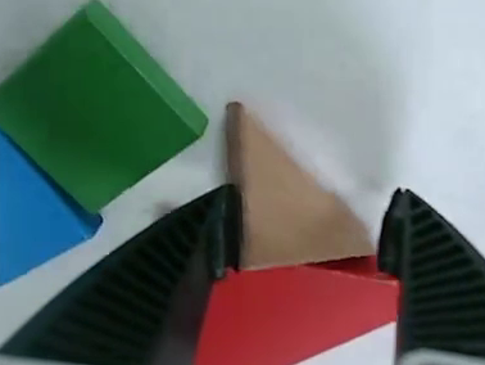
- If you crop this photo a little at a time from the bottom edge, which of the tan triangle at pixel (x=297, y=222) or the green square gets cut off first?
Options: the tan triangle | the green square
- the tan triangle
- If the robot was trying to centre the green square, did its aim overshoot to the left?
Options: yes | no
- no
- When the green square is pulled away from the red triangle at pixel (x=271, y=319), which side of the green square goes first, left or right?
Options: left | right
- left
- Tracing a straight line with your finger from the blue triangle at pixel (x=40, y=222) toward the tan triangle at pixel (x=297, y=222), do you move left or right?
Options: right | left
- right
